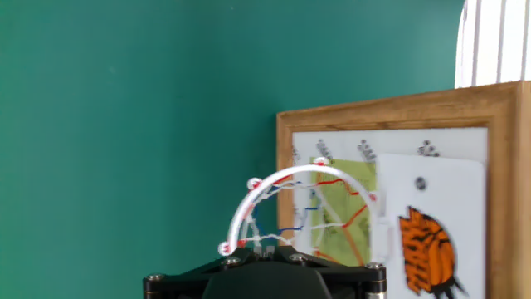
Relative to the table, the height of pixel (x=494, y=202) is 304 mm.
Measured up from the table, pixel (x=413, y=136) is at 235 mm.
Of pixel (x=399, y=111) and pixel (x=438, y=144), pixel (x=399, y=111) is lower.
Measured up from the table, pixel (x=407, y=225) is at 231 mm.
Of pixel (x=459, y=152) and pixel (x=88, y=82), pixel (x=459, y=152) is higher.
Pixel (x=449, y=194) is 272 mm above the table.
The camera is 559 mm above the table.
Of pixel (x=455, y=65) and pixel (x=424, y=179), pixel (x=424, y=179) is higher.
